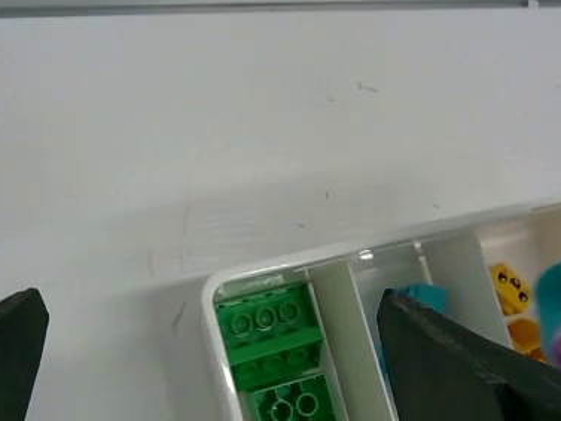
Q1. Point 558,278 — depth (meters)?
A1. approximately 0.253 m

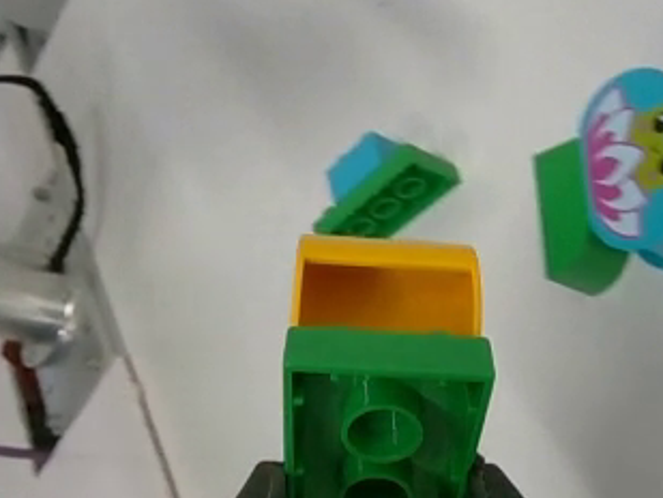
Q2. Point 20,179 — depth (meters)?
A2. approximately 0.723 m

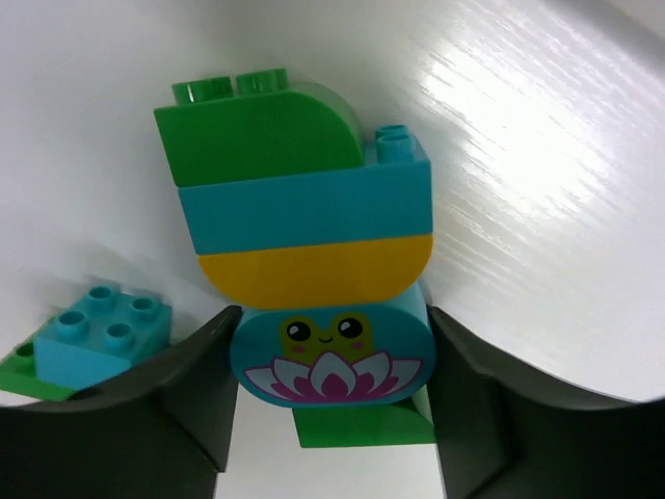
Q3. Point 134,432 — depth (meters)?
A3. approximately 0.064 m

